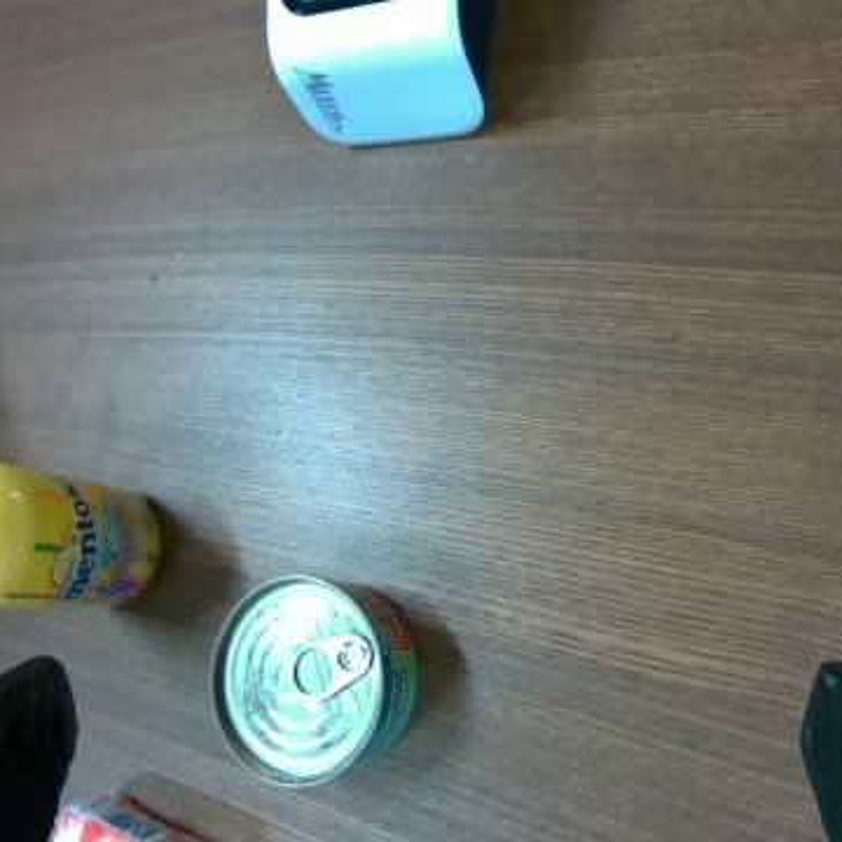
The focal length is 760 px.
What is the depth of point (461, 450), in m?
0.31
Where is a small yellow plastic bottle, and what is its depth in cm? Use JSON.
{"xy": [22, 536], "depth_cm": 28.9}
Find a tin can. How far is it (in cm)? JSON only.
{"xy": [314, 658], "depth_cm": 28.2}
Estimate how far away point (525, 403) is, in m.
0.30
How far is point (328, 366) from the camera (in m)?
0.35
